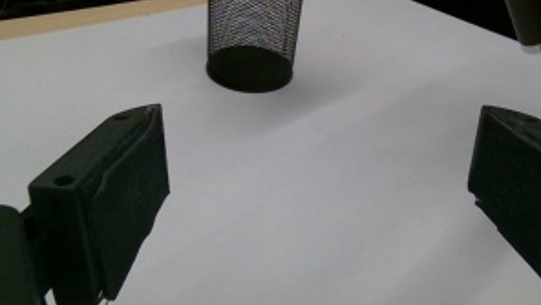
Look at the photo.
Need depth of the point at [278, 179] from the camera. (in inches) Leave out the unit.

10.7

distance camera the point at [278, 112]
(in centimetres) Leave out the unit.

33.5

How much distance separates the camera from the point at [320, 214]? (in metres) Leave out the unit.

0.252

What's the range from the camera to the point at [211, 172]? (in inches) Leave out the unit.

10.7

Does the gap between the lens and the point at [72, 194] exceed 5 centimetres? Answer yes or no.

Yes

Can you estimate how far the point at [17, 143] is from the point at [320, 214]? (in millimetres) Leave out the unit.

209

